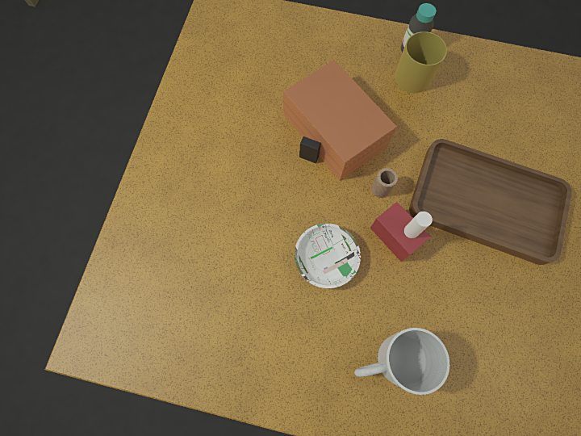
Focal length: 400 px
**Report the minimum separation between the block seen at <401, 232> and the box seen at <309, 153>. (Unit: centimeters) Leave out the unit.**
14.6

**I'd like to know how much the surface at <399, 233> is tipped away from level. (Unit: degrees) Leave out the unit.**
1

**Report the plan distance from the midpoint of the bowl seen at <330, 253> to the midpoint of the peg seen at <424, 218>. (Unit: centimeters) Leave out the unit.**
13.0

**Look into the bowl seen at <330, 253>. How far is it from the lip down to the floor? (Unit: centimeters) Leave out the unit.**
2.4

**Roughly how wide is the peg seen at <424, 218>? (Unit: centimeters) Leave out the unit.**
2.2

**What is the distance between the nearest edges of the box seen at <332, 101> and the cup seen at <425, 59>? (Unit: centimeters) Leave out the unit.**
10.1

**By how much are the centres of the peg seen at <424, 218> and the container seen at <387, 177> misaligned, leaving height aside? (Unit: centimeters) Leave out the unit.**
9.5

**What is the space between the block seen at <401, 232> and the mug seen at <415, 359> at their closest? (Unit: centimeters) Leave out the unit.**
10.8

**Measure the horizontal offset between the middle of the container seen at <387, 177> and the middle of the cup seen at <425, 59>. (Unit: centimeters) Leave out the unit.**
24.1

